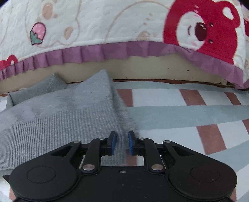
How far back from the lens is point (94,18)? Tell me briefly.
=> The depth is 20.4 cm.
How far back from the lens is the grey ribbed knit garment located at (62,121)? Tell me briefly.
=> The depth is 17.2 cm.
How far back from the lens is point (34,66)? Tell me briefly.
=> The depth is 28.0 cm.
